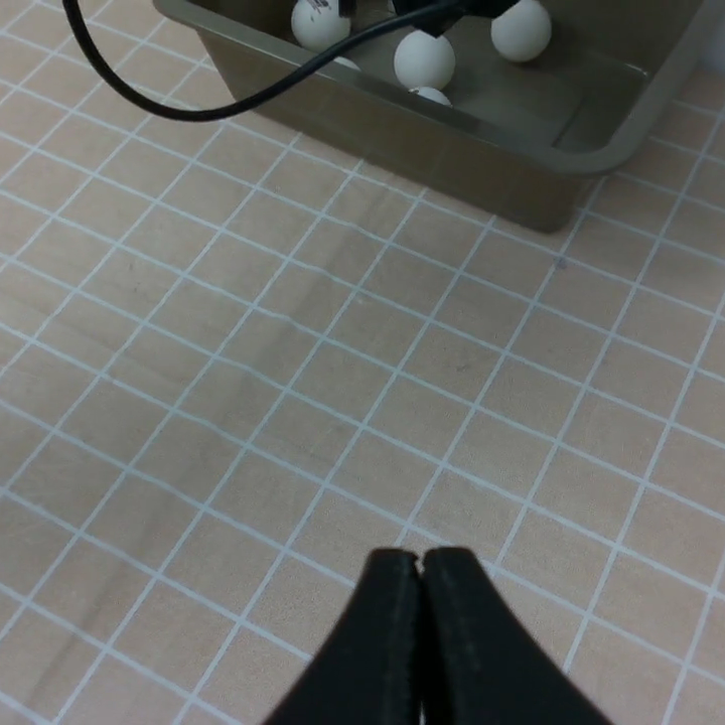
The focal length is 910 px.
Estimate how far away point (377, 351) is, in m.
0.515
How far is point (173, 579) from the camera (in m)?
0.445
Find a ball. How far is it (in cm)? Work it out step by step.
Pixel: (426, 56)
Opposite edges: (394, 58), (455, 60)
Size in pixels = sqrt((455 - 394)^2 + (60 - 58)^2) = 61 px
Actual size: about 4.0 cm
Distance = focal length * actual size / size in pixels = 910 * 4.0 / 61 = 59.7 cm
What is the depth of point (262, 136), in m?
0.603
